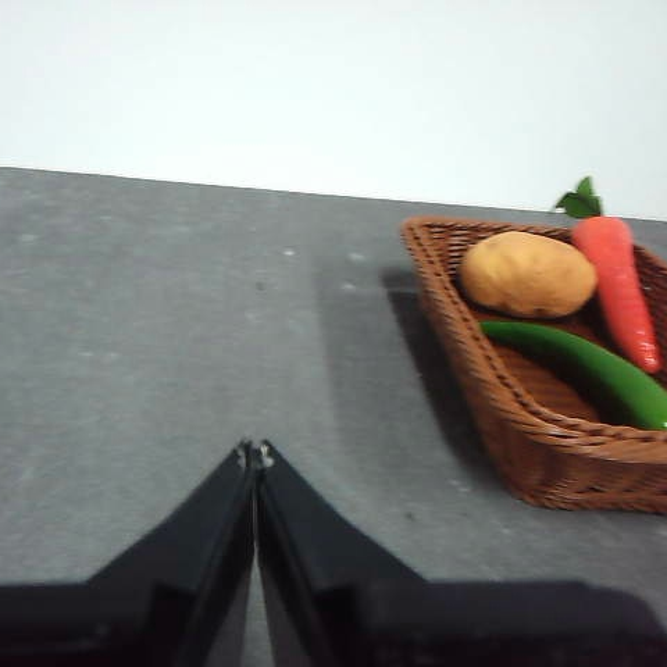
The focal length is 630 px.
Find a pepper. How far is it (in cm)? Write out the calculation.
Position in the image: (592, 367)
Edge pixels: (577, 387), (603, 347)
Size in pixels = √((603 − 577)² + (387 − 347)²) = 48 px
Physical size ≈ 2.8 cm
Depth = focal length × physical size ÷ size in pixels = 630 × 2.8 ÷ 48 = 36.8 cm
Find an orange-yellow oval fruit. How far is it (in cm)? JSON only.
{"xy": [525, 273], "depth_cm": 45.3}
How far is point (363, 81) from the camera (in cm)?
71.3
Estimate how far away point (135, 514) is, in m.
0.291
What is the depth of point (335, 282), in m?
0.540
